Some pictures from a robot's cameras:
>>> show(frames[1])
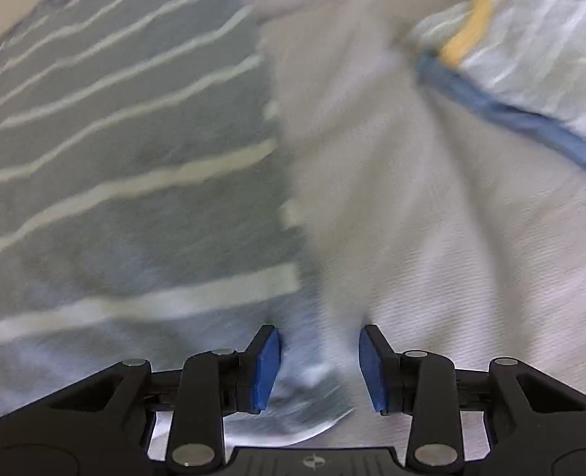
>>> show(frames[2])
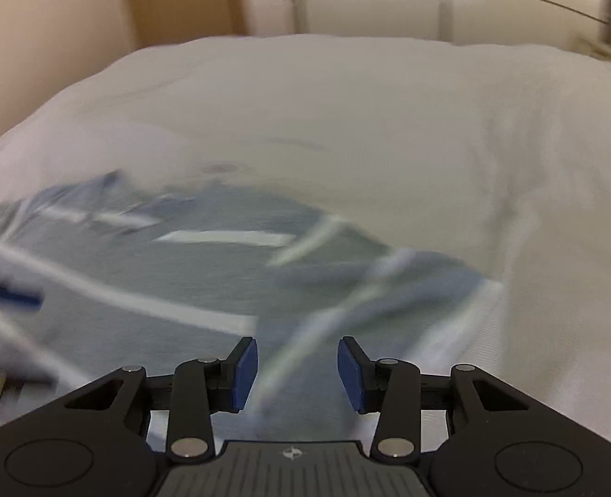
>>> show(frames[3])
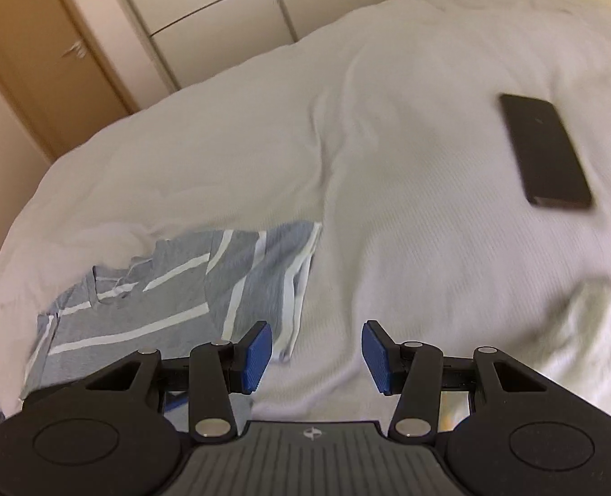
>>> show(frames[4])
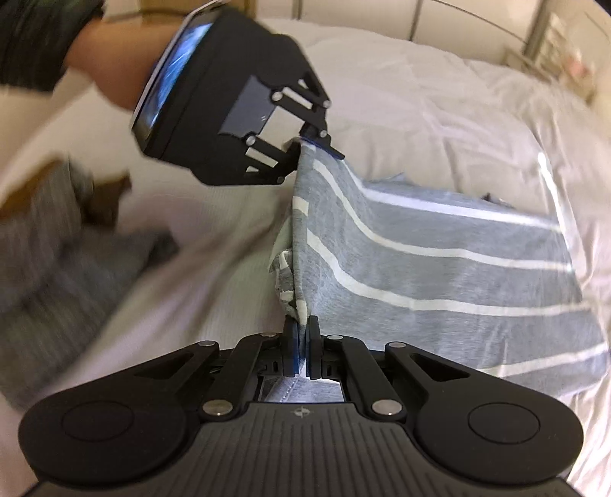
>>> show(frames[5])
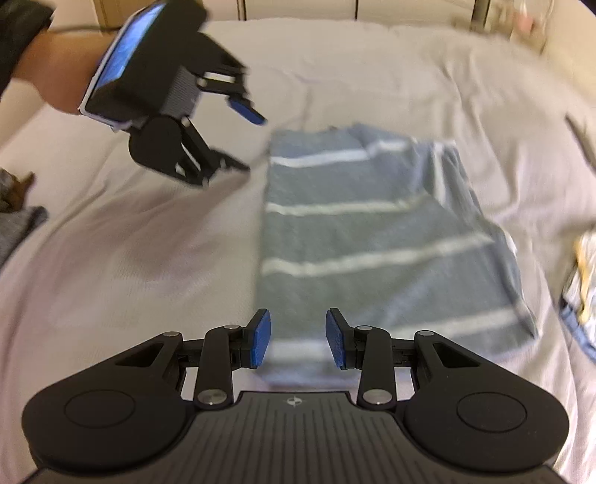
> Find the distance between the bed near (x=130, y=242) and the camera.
Approximately 10.0 inches.
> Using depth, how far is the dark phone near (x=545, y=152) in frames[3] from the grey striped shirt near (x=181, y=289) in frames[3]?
About 16.5 inches, straight-line.
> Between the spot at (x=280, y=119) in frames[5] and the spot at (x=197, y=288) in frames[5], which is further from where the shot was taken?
That would be the spot at (x=280, y=119) in frames[5].
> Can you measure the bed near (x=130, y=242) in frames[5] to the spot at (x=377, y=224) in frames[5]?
That's roughly 9.7 inches.
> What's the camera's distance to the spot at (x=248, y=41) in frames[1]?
Its depth is about 10.0 inches.
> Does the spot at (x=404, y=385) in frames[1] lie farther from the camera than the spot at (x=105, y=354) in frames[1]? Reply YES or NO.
NO
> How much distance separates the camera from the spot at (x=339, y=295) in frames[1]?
I'd estimate 6.7 inches.
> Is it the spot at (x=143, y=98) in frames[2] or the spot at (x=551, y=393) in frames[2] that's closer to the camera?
I'd say the spot at (x=551, y=393) in frames[2].
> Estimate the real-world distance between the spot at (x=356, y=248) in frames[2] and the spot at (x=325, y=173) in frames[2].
Roughly 4.2 inches in a straight line.
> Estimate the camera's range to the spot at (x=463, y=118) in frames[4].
It's roughly 18.8 inches from the lens.
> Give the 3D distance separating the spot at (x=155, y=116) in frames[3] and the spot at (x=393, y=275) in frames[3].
approx 34.0 inches
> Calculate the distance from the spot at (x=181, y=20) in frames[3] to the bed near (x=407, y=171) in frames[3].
That's roughly 69.8 inches.
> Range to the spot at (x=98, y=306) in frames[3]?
18.4 inches, roughly.
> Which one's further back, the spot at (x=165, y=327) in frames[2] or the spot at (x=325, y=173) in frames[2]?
The spot at (x=325, y=173) in frames[2], by depth.
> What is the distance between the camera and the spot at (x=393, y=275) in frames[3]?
Approximately 10.6 inches.
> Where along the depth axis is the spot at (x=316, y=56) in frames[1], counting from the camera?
Estimated at 9.1 inches.
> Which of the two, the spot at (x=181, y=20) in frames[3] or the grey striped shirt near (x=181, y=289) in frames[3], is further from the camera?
The spot at (x=181, y=20) in frames[3] is further away.
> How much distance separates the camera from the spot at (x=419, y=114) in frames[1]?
About 7.6 inches from the camera.
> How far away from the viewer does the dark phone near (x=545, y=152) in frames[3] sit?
I'd say 9.2 inches.
